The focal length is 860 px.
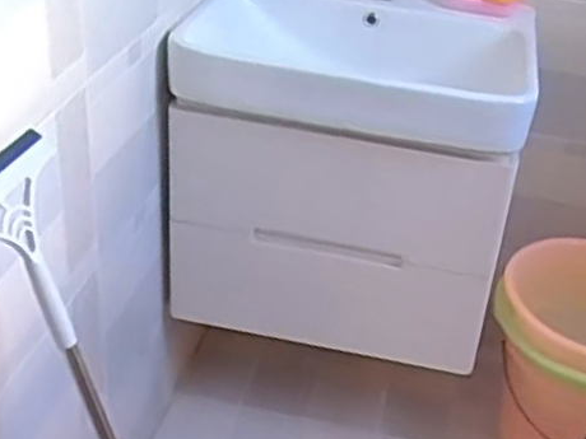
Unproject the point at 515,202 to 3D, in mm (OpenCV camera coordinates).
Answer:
(499, -37, 1897)

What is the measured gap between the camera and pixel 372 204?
60.62 inches

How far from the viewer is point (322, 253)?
163.3cm

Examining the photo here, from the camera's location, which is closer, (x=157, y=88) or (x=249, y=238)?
(x=157, y=88)

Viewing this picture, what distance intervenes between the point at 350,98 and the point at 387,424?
0.795m

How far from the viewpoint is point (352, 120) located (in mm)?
1416

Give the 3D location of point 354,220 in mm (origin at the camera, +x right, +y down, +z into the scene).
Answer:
(114, 1, 1572)

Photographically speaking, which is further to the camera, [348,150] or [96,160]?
[348,150]

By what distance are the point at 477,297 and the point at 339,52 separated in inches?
22.60

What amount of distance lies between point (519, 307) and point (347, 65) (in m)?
0.608

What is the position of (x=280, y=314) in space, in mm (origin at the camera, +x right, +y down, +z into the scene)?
(-22, 189, 1735)

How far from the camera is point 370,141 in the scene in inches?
56.92

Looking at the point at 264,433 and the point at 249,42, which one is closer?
the point at 249,42

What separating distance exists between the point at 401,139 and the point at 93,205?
1.655 ft

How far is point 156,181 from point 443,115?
54.2cm

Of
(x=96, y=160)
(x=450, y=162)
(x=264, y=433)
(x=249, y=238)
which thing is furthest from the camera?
(x=264, y=433)

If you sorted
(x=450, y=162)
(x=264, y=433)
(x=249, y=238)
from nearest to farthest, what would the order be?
(x=450, y=162) → (x=249, y=238) → (x=264, y=433)

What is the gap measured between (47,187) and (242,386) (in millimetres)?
849

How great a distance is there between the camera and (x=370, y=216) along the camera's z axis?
1562 mm

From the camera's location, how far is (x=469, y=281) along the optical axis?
1.602 m

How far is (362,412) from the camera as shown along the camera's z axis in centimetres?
185.8

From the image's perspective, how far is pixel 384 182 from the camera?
1.503m

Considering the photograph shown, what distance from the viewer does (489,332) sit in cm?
166.0
